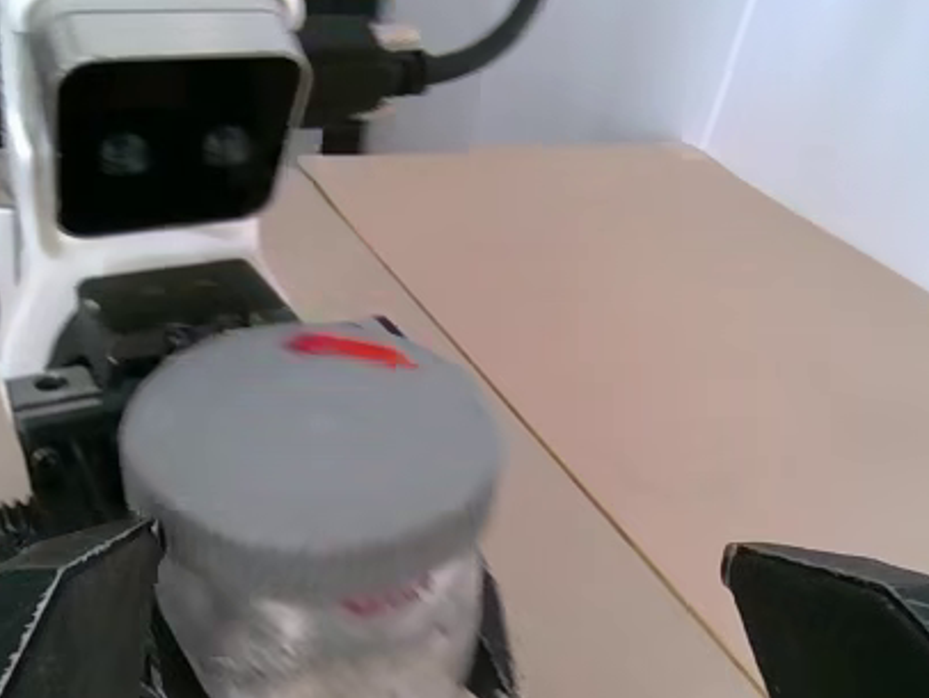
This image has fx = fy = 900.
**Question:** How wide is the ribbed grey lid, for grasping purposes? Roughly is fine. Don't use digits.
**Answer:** five centimetres

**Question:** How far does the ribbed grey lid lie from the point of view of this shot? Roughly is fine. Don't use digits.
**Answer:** eleven centimetres

